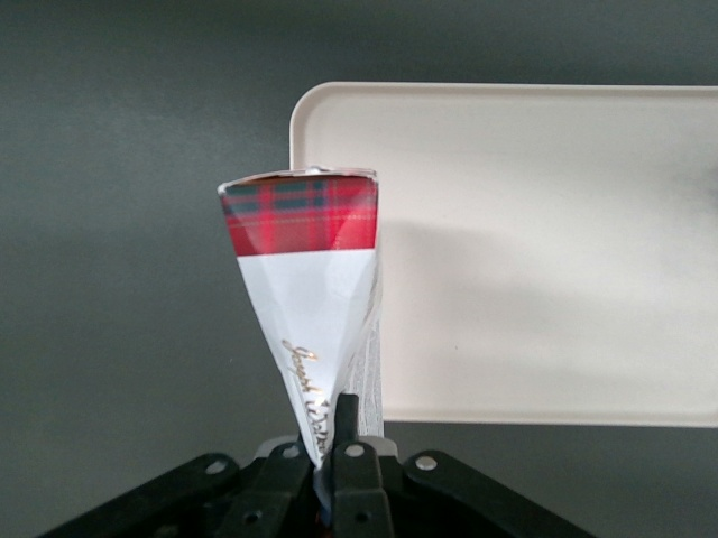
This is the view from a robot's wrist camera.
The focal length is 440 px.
Along the viewing direction, how far away is the point at (423, 371)? A rough figure will do. Somewhere near 36 centimeters.
How far back from the lens is the point at (270, 66)? A rough figure will do. About 33 centimeters.
What's the z-distance of the point at (500, 127) from the camera? A rough figure will do. The depth is 33 centimeters.
Is the point at (160, 87) less than 17 centimeters away from where the picture was taken? (Y/N) N
More than 30 centimeters between the camera and the point at (153, 339)? (Y/N) Y
How far off is the point at (264, 19) from whoever took this picture? A rough figure will do. It's roughly 33 centimeters from the lens.
